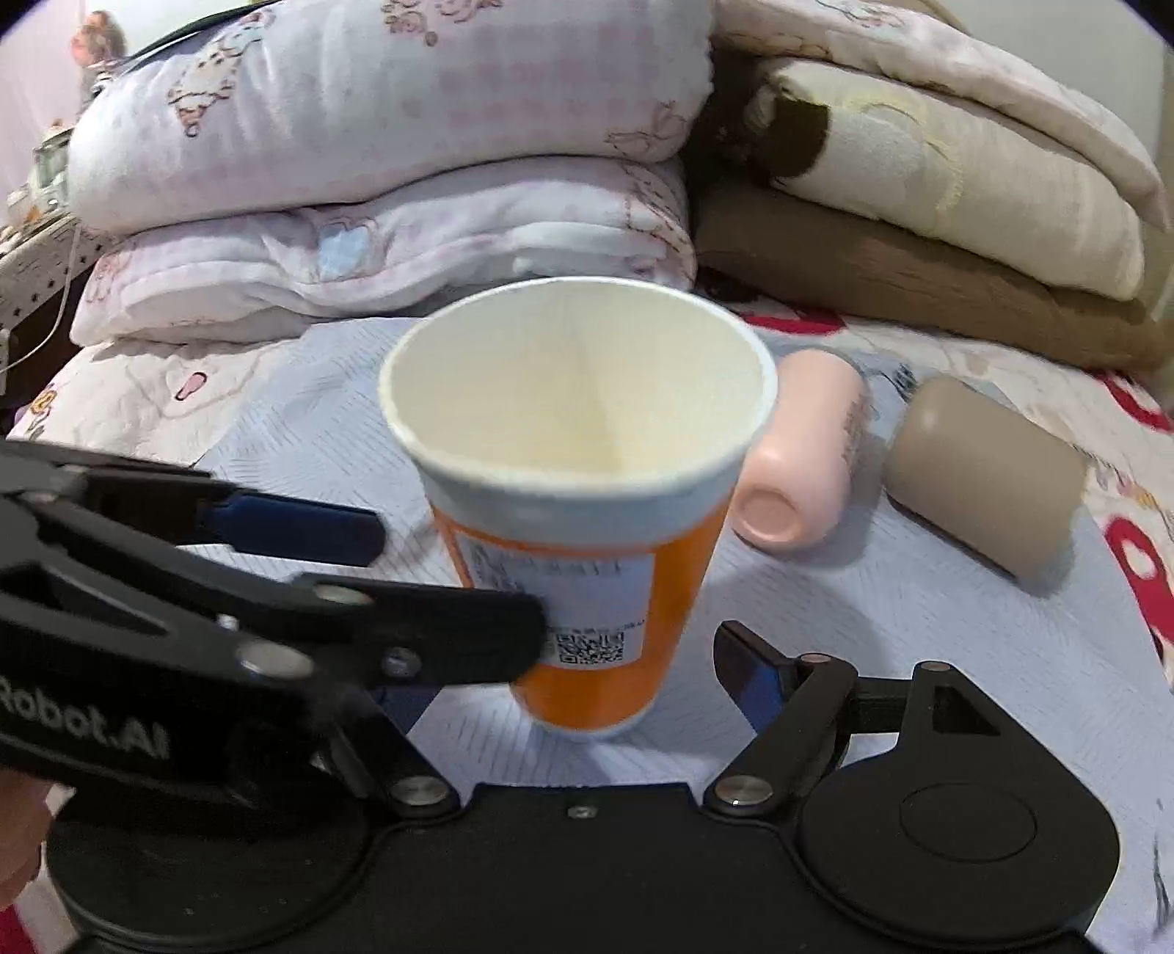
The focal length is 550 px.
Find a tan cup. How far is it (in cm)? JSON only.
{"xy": [577, 425], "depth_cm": 13.7}
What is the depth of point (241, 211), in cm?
36.3
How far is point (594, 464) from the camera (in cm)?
13.9
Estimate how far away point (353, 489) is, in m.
0.280
